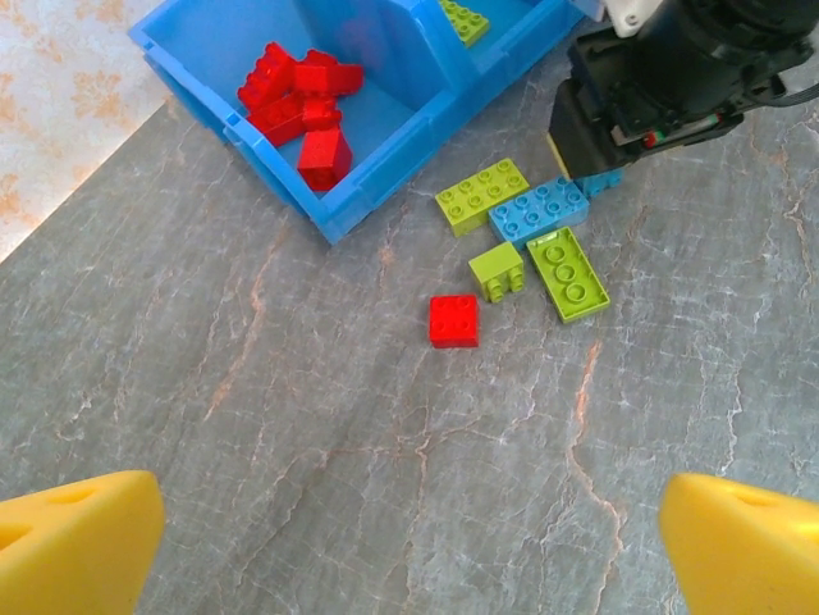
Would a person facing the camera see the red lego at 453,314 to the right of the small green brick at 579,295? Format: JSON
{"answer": "yes"}
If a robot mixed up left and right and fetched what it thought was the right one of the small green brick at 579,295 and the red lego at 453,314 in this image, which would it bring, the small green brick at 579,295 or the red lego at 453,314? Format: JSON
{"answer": "the red lego"}
